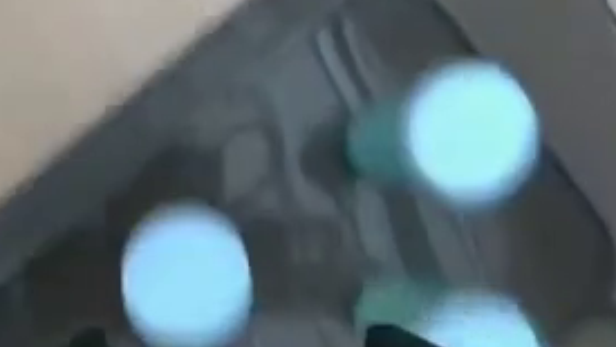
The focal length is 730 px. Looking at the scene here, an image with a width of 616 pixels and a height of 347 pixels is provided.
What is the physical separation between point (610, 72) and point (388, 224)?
0.268 ft

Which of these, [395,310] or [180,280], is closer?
[180,280]

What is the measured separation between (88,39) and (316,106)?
2.76 inches

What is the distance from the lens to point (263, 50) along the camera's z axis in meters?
0.22

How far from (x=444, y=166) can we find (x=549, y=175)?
0.09 metres

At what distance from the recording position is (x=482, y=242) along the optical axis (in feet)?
0.77

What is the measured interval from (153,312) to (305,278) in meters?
0.08

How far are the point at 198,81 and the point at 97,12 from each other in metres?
0.04

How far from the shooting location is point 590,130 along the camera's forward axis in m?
0.24

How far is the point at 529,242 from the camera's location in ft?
0.78

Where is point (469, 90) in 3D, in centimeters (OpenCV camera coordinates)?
(3.3, -1.7, 16.3)

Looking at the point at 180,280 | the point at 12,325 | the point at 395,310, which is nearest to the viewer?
the point at 180,280

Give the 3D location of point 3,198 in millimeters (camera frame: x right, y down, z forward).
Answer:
(-90, 7, 202)

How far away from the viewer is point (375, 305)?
22.5 centimetres

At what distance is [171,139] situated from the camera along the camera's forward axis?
21.3 centimetres

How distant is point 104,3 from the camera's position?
0.685 feet

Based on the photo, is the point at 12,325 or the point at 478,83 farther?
the point at 12,325

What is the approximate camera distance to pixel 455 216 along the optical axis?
0.759 feet

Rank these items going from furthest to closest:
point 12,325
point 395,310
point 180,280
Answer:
1. point 395,310
2. point 12,325
3. point 180,280

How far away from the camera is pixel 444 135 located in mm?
162

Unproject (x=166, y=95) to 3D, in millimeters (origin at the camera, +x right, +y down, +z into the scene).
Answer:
(-42, -23, 213)

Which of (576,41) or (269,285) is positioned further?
(576,41)
